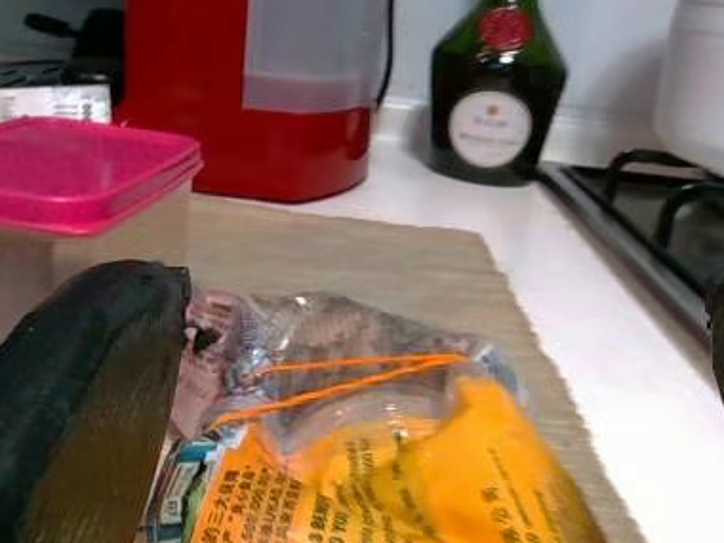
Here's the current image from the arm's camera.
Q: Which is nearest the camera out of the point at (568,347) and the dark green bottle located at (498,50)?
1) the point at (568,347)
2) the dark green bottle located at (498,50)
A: 1
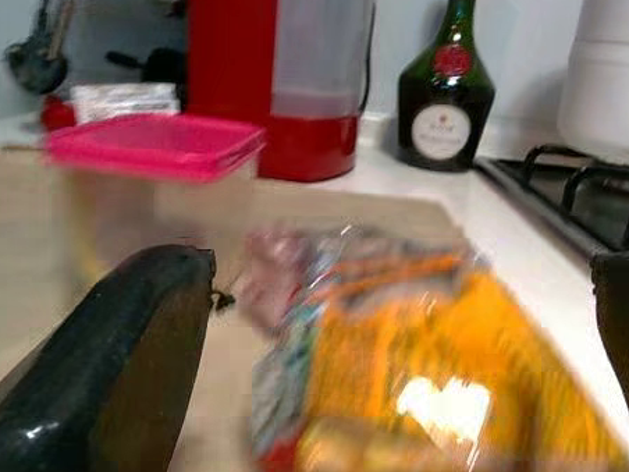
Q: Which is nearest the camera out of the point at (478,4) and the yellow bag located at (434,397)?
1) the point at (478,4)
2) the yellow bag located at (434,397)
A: 2
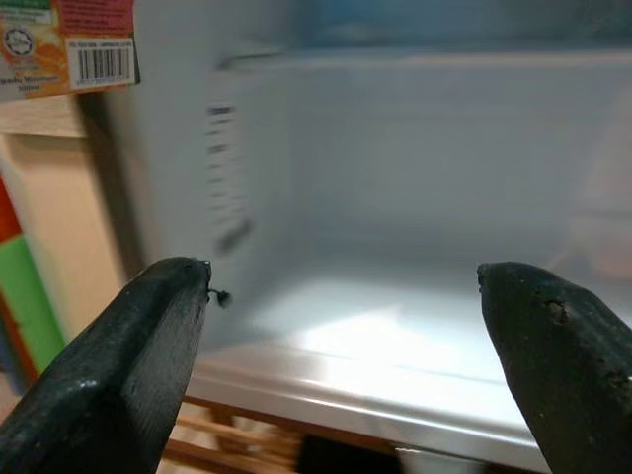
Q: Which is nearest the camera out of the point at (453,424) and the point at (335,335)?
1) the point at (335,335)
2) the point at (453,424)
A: 2
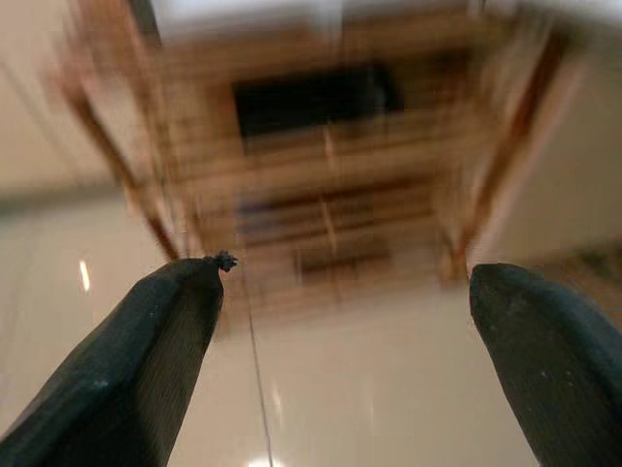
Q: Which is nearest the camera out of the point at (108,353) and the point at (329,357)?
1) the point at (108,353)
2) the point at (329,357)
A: 1
